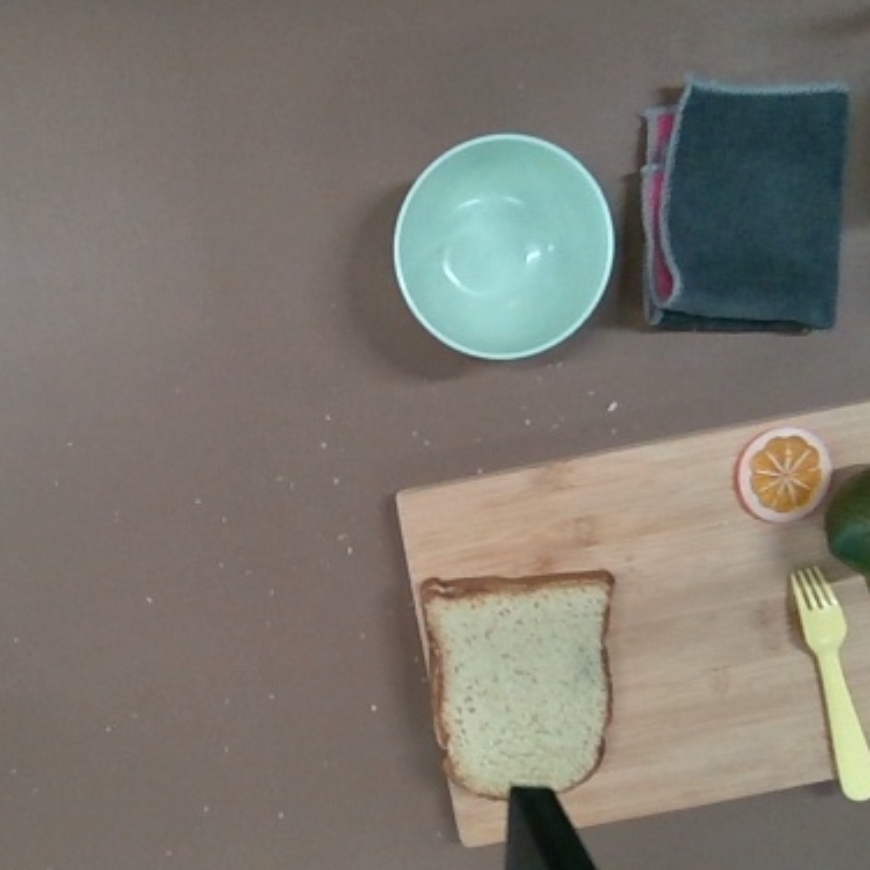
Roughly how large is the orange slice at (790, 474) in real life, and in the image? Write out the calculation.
True size ≈ 5.8 cm
Edges: (736, 474), (831, 474)
Size in the image = 831 − 736 = 95 px
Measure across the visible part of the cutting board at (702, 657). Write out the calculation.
True size ≈ 23.9 cm
Edges: (661, 441), (729, 799)
Size in the image = √((729 − 661)² + (799 − 441)²) = 364 px
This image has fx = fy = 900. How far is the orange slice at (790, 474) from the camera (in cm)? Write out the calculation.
Distance from the camera = focal length × true size / size in the image = 900 × 5.8 / 95 = 54.9 cm
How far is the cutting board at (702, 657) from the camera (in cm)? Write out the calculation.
Distance from the camera = focal length × true size / size in the image = 900 × 23.9 / 364 = 59.1 cm
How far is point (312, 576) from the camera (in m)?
0.57
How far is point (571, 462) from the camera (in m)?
0.55
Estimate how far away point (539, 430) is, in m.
0.56
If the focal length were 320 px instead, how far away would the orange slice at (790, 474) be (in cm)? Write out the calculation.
Distance from the camera = focal length × true size / size in the image = 320 × 5.8 / 95 = 19.5 cm
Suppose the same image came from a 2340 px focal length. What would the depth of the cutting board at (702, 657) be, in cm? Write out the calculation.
Distance from the camera = focal length × true size / size in the image = 2340 × 23.9 / 364 = 153.6 cm
